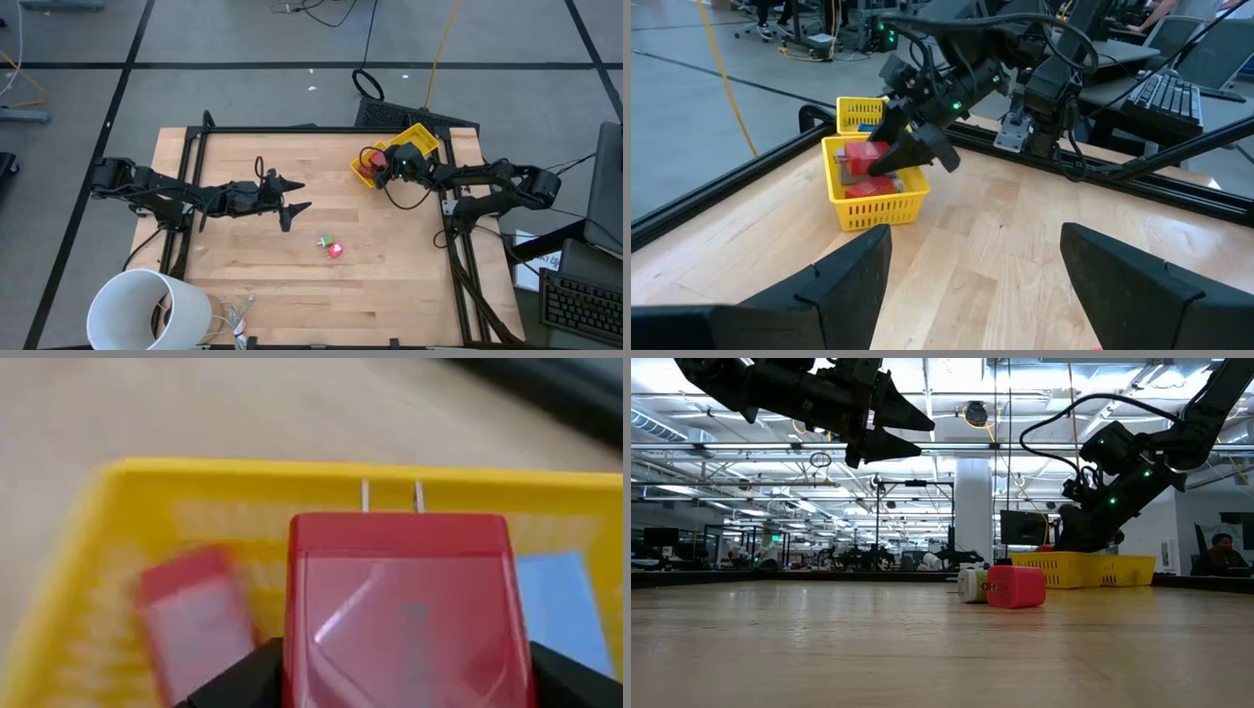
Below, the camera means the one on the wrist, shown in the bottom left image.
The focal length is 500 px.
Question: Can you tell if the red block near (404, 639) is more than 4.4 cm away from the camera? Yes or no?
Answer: Yes

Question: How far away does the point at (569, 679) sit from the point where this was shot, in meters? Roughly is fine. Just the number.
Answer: 0.08

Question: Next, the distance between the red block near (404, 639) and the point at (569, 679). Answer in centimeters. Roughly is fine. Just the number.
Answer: 3

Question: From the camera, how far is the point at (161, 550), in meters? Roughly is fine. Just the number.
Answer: 0.14

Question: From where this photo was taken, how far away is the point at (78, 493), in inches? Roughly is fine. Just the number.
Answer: 8

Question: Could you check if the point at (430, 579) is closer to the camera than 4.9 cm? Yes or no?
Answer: No

